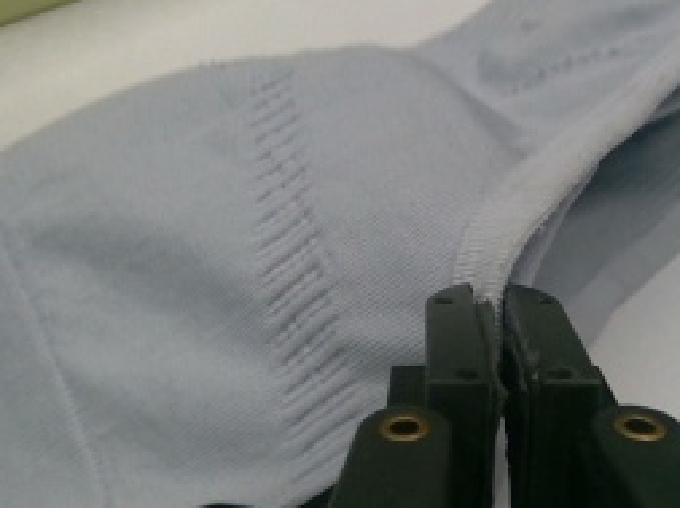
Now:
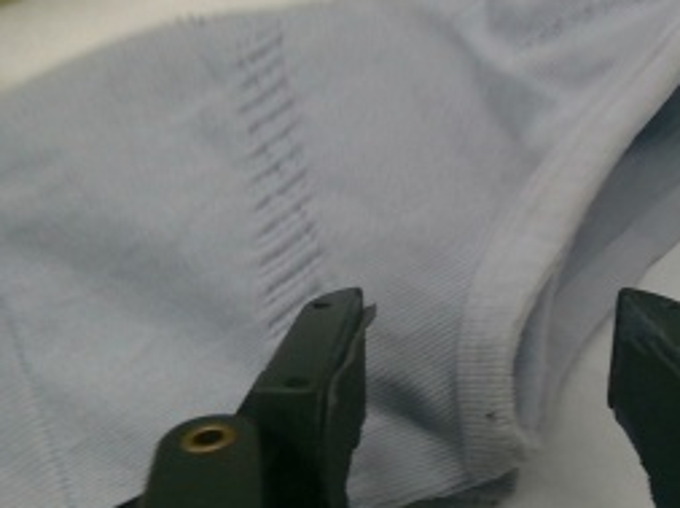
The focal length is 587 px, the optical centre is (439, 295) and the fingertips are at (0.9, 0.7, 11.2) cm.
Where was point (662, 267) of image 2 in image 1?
[626, 309]
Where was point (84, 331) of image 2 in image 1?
[105, 325]
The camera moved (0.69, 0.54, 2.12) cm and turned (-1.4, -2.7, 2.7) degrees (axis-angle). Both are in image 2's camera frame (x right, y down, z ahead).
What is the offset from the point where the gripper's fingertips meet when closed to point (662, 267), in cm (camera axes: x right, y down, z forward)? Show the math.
In image 1: (626, 309)
Lens distortion: small
Without the rotation = (626, 309) rotated by (1.4, 2.7, -2.7) degrees = (657, 285)
Shift in y = 285 - 267 = 18 px
Pixels from centre = 285 - 295 = -10 px
Depth = (focal length * move down - pixels from centre * move ahead) / shift = (587 * 0.54 - (-10) * 2.12) / 18 = (316.98 - (-21.2)) / 18 = 338.18 / 18 = 18.8 cm
Right of the camera = (x - centre x) * depth / focal length = (662 - 439) * 18.8 / 587 = 7.1 cm
Down from the camera = (y - centre y) * depth / focal length = (267 - 295) * 18.8 / 587 = -0.9 cm
Offset = (right, down, depth) - fingertips = (7.1, -0.9, 18.8) - (0.9, 0.7, 11.2) = (6.2, -1.6, 7.6) cm
Is that point where the fingertips would close? no
